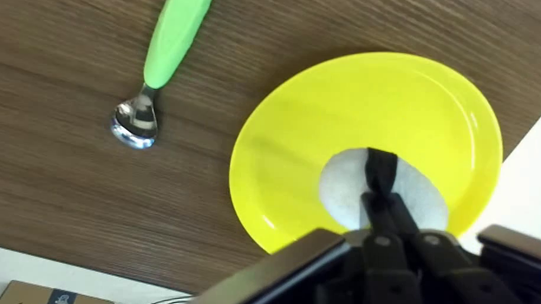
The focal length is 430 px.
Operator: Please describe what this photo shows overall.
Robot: The photo looks down at a dark brown wood-grain surface holding a yellow plate and a spoon with a green handle. A dark gripper reaches in from the bottom edge, over a whitish-grey rounded object on the plate. Part of a cardboard box shows in the bottom-left corner.
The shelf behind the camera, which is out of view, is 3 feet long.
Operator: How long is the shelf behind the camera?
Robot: 3 feet long
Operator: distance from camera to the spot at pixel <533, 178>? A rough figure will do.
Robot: 107 cm
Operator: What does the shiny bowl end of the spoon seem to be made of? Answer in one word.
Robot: Metal
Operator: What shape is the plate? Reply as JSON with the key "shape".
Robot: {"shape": "round"}
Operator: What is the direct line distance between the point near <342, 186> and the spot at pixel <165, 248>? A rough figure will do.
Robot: 21 cm
